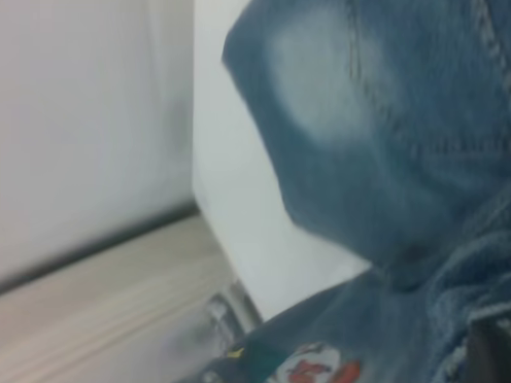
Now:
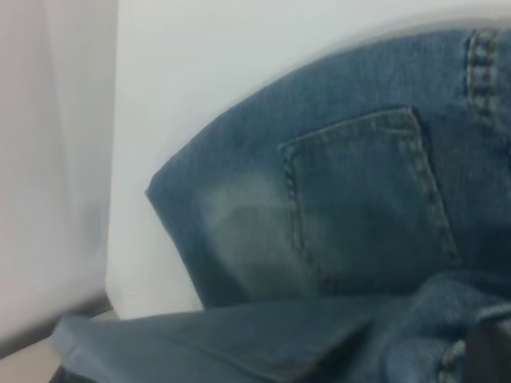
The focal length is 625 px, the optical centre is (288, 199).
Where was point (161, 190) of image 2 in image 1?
[234, 49]
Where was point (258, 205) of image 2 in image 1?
[318, 37]
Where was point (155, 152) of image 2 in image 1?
[231, 25]
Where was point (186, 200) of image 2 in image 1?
[257, 53]
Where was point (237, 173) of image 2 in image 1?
[300, 8]
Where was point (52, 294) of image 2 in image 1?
[145, 193]
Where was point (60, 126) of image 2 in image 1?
[147, 8]
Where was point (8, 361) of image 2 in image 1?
[109, 255]
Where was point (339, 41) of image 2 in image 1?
out of view
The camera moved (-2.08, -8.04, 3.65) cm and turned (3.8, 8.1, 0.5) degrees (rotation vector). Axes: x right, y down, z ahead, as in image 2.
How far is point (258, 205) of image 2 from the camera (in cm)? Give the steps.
Same point in image 1: (318, 37)
Lens distortion: small
Corrected for the turn = (318, 37) rotated by (-3.8, -8.1, -0.5) degrees = (228, 80)
Shift in y = 80 - 205 = -125 px
Pixels from centre = 80 - 199 = -119 px
Depth = (focal length * move down - pixels from centre * move ahead) / shift = (625 * (-8.04) - (-119) * 3.65) / (-125) = (-5025 - (-434.35)) / (-125) = -4590.65 / (-125) = 36.7 cm
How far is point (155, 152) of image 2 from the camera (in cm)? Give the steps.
Same point in image 1: (231, 25)
Lens distortion: small
Corrected for the turn = (231, 25) rotated by (-3.8, -8.1, -0.5) degrees = (140, 66)
Shift in y = 66 - 152 = -86 px
Pixels from centre = 66 - 199 = -133 px
Depth = (focal length * move down - pixels from centre * move ahead) / shift = (625 * (-8.04) - (-133) * 3.65) / (-86) = (-5025 - (-485.45)) / (-86) = -4539.55 / (-86) = 52.8 cm
